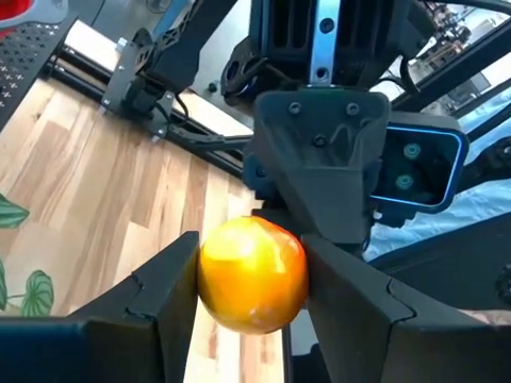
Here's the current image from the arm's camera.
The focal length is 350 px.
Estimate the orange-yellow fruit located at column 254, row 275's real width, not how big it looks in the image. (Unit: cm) ~2.9 cm
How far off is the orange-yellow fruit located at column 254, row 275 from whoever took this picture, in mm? ~85 mm
